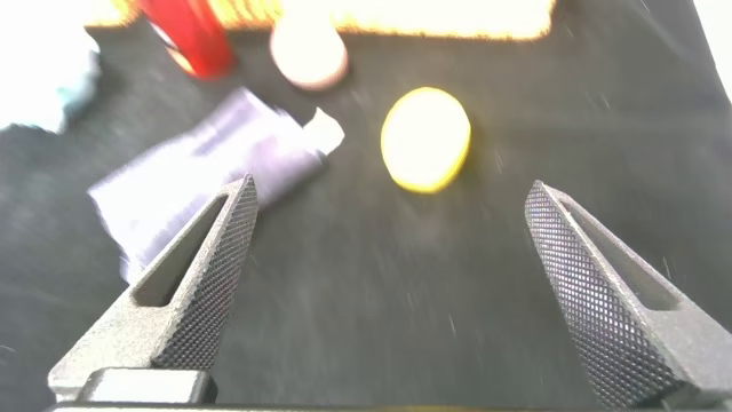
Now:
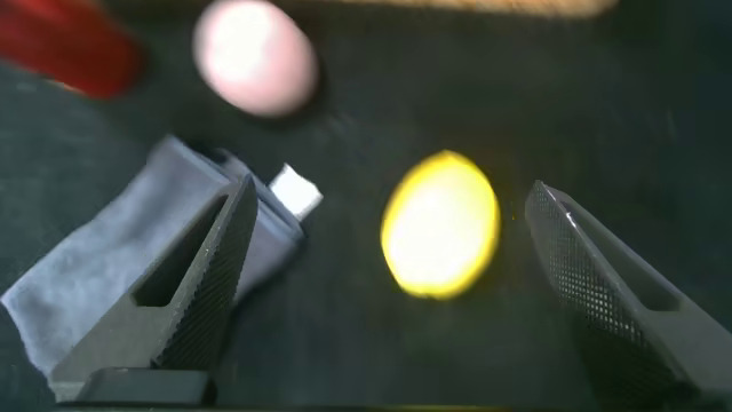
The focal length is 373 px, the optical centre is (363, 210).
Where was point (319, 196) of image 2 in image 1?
[342, 135]
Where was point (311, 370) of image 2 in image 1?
[318, 261]
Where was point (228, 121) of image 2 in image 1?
[283, 92]
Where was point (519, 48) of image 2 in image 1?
[486, 57]
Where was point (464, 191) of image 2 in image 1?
[441, 103]
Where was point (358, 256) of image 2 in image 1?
[365, 178]
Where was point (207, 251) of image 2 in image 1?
on the gripper
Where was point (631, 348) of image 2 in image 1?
on the gripper
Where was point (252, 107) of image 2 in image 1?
[302, 74]
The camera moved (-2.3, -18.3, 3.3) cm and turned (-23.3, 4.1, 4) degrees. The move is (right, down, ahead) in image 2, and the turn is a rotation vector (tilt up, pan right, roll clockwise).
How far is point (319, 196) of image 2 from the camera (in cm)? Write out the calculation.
In image 1: (342, 135)
Lens distortion: small
Corrected for the turn = (342, 135) rotated by (23.3, -4.1, -4) degrees = (296, -46)
Shift in y = -46 − 196 = -242 px
Pixels from centre = -46 − 210 = -256 px
Depth = (focal length × move down − pixels from centre × move ahead) ÷ shift = (373 × (-18.3) − (-256) × 3.3) ÷ (-242) = (-6825.9 − (-844.8)) ÷ (-242) = -5981.1 ÷ (-242) = 24.7 cm
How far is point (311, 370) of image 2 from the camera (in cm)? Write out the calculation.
In image 1: (318, 261)
Lens distortion: small
Corrected for the turn = (318, 261) rotated by (23.3, -4.1, -4) degrees = (287, 110)
Shift in y = 110 − 370 = -260 px
Pixels from centre = 110 − 210 = -100 px
Depth = (focal length × move down − pixels from centre × move ahead) ÷ shift = (373 × (-18.3) − (-100) × 3.3) ÷ (-260) = (-6825.9 − (-330)) ÷ (-260) = -6495.9 ÷ (-260) = 25.0 cm
